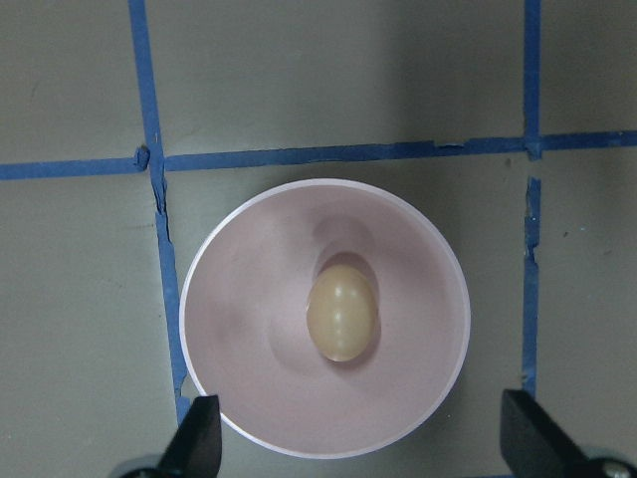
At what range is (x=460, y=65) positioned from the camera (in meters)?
0.260

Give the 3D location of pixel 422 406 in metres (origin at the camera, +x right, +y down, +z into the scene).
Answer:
(0.054, 0.091, 0.248)

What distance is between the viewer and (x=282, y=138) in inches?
10.47

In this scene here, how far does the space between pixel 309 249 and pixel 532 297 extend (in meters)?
0.139

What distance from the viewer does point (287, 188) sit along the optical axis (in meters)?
0.223

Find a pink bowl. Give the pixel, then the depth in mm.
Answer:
(249, 298), 268 mm

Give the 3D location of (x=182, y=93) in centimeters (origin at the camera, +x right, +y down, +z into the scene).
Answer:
(-8.0, -8.3, 26.2)

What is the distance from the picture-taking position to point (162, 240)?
27.5 centimetres

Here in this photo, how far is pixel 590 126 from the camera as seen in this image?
0.265 metres

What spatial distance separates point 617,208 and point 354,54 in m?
0.179

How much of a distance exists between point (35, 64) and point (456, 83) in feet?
0.784

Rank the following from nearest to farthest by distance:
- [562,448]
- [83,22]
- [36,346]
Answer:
[562,448], [83,22], [36,346]

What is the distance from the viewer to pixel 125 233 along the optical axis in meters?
0.274

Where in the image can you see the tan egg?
(341,314)

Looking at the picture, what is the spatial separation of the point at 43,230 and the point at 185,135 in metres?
0.103

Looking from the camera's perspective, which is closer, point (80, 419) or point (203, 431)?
point (203, 431)

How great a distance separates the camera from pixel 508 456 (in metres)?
0.142

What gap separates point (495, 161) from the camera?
0.268 meters

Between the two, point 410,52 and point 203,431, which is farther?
point 410,52
